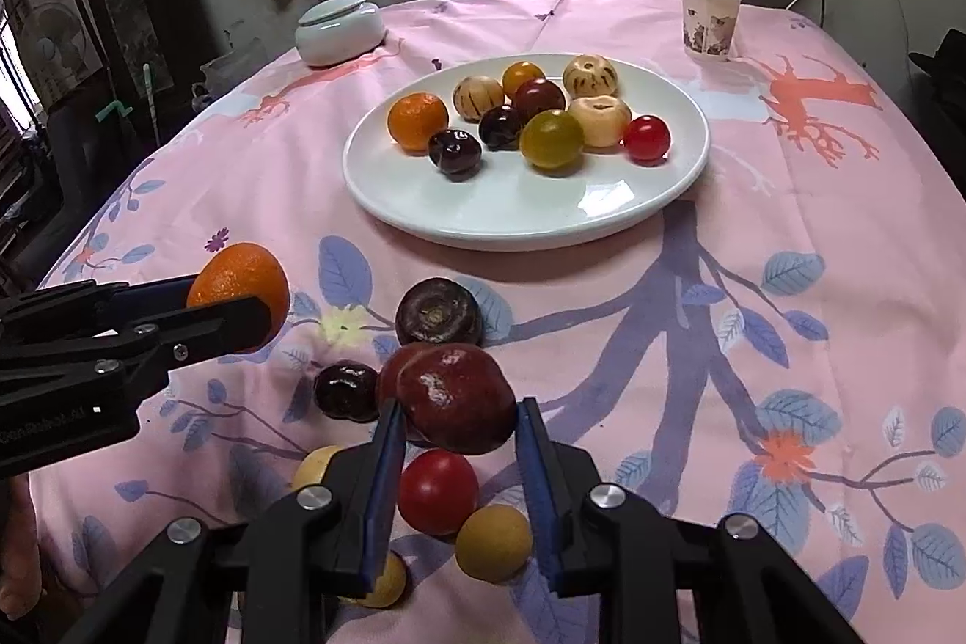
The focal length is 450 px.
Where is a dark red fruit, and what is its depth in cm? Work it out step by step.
Pixel: (456, 400)
Edges: (426, 346), (487, 452)
Apparent span = √((487 − 426)² + (452 − 346)²) = 122 px
Physical span ≈ 3.3 cm
Distance from the camera = focal length × physical span ÷ apparent span = 450 × 3.3 ÷ 122 = 12.2 cm
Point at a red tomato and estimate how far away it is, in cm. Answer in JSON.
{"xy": [438, 491], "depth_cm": 14.9}
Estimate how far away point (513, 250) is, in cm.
22.8
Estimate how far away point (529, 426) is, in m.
0.107
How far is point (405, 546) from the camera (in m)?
0.157
